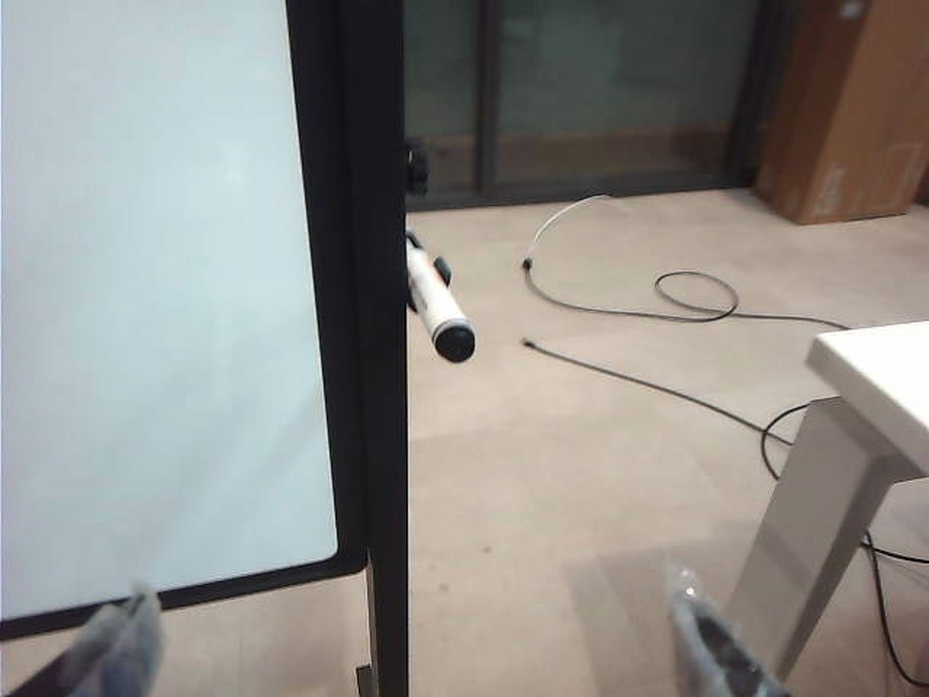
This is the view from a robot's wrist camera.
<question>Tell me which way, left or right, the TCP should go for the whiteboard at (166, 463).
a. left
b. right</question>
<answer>a</answer>
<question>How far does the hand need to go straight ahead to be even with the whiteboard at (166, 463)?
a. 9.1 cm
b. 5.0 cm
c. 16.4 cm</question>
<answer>c</answer>
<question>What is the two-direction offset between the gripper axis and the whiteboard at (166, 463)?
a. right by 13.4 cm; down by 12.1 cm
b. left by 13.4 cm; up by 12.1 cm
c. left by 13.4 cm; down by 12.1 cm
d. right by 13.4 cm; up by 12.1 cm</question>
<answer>c</answer>
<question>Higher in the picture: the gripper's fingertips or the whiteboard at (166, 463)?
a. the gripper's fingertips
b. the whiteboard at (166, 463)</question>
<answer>b</answer>
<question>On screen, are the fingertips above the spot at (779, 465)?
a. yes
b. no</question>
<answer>b</answer>
